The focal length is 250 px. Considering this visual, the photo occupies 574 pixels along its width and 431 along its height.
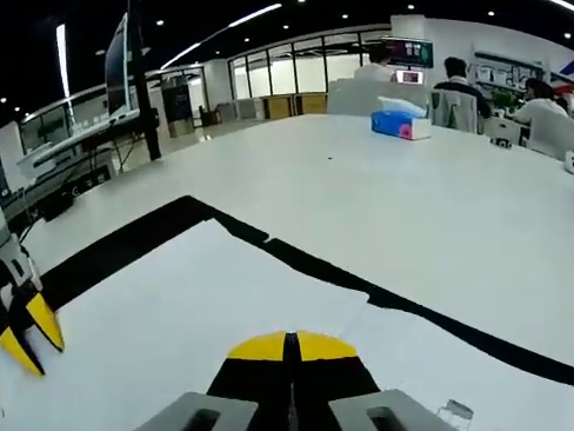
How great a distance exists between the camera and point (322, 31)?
4547mm

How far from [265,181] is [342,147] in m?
0.22

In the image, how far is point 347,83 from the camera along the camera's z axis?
101.6 centimetres

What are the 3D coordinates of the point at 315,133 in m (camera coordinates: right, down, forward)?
(0.076, -0.219, 0.634)

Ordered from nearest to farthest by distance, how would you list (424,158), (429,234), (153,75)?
(429,234)
(424,158)
(153,75)

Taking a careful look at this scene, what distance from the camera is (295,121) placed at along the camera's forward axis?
0.88 metres

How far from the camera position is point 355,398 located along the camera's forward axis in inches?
2.05

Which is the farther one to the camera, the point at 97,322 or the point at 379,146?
the point at 379,146

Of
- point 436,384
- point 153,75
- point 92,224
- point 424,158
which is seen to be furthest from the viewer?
point 153,75

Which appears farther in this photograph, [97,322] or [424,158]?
[424,158]

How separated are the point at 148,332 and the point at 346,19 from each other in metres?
5.88

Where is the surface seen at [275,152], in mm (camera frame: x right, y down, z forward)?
(-23, -128, 493)

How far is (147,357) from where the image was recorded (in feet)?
0.38

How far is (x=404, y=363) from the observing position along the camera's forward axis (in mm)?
99

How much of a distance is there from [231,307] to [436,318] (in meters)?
0.13

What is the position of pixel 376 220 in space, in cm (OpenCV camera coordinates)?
(8.7, 0.5, 22.8)

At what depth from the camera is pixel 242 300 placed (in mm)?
154

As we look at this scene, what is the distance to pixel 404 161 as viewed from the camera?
1.246 feet

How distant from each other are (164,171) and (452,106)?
1.94 meters

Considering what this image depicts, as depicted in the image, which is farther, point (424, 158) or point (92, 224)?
point (424, 158)

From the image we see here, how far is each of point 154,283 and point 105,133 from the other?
44.0 cm

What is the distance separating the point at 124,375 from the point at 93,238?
0.24 metres

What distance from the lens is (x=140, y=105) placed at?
53.1 centimetres
